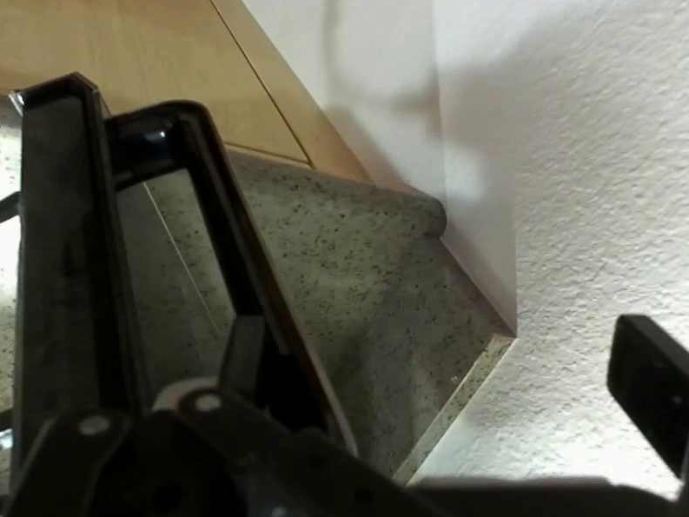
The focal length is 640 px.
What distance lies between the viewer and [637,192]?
0.33m

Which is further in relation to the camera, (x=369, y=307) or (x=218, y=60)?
(x=218, y=60)

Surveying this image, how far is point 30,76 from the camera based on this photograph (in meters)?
0.48

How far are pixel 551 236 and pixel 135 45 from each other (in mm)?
462

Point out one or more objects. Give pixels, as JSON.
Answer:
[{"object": "handle", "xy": [233, 226]}]

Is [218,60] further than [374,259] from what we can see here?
Yes

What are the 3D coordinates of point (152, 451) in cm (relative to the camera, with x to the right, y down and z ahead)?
(-3.3, 3.4, 10.9)

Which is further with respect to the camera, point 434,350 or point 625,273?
point 434,350

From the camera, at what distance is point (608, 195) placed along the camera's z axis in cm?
34.7

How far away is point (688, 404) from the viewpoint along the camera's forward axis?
130 mm

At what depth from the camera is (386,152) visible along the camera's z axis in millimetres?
552

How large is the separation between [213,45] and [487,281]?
0.48 metres

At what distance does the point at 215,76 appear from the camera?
25.59 inches

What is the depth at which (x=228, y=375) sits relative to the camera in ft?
0.42

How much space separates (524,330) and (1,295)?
0.30 metres

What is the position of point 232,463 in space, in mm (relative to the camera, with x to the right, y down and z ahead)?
(-17, 31, 96)

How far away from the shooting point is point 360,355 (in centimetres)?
47.7

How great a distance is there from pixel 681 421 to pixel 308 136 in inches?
19.86
